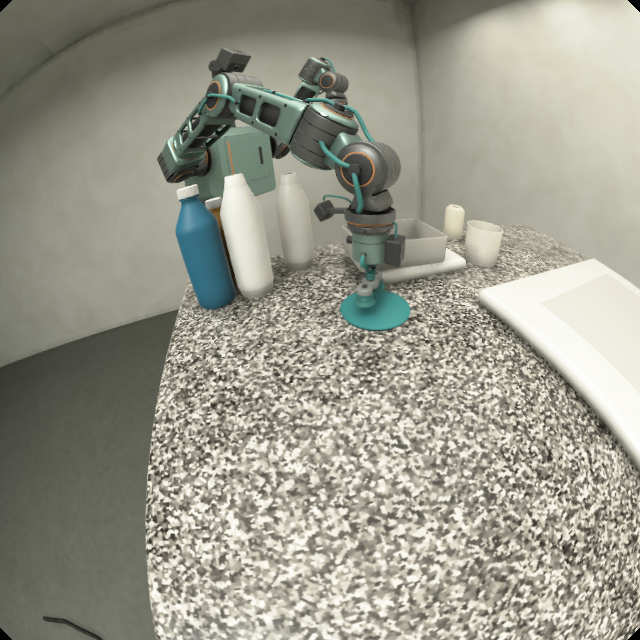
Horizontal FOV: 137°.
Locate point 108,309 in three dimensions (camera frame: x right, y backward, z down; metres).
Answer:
(-2.066, -2.044, -0.103)

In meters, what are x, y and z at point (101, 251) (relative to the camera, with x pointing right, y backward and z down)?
(-1.918, -1.745, -0.601)

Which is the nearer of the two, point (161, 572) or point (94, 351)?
point (161, 572)

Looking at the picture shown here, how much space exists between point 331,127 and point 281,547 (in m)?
0.428

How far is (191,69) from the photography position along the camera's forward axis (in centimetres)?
119.5

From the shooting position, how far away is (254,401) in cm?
29.3

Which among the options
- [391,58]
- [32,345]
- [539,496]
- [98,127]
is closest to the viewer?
[539,496]

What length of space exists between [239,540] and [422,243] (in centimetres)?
50.2

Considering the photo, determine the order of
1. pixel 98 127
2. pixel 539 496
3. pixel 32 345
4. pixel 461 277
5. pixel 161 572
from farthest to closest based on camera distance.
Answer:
1. pixel 32 345
2. pixel 98 127
3. pixel 461 277
4. pixel 539 496
5. pixel 161 572

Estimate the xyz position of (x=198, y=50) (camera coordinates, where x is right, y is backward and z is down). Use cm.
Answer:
(-90.6, -110.9, -200.9)

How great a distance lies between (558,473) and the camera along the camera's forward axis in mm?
162

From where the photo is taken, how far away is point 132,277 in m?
1.979

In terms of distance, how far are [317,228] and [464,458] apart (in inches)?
89.13

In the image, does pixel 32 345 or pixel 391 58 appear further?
pixel 32 345

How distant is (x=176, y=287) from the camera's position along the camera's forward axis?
2.176m

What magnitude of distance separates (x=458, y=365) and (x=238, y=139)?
884mm

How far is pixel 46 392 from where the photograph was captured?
1443 mm

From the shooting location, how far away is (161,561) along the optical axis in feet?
0.453

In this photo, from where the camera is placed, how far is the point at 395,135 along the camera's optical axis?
6.292ft

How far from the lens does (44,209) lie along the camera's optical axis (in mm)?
1303

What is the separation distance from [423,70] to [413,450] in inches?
108.95

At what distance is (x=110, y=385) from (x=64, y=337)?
4.479 feet
